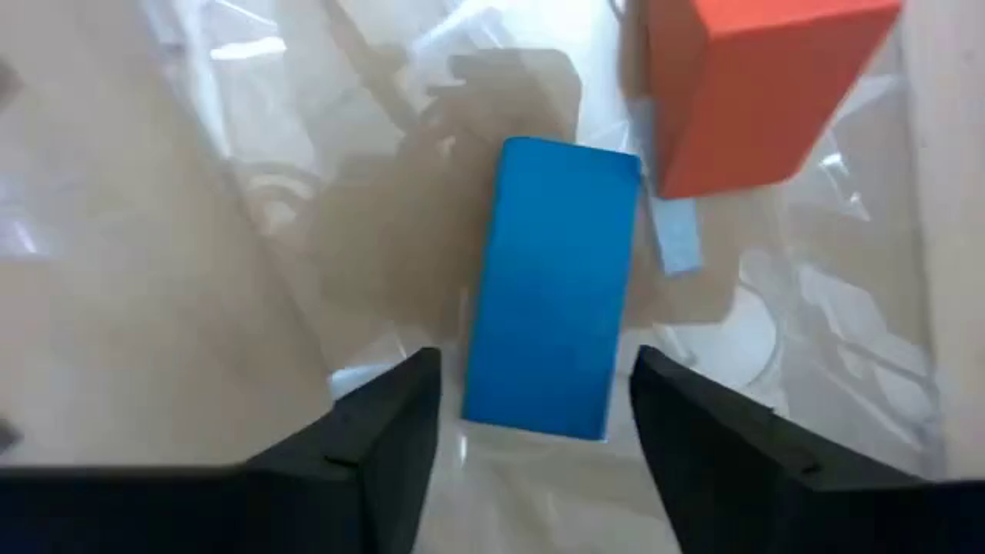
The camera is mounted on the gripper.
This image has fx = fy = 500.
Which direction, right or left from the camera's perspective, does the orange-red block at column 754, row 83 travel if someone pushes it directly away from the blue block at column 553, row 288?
right
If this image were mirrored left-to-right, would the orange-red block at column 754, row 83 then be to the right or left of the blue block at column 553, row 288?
left
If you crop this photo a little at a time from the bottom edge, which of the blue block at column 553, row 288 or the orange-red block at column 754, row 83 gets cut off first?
the blue block
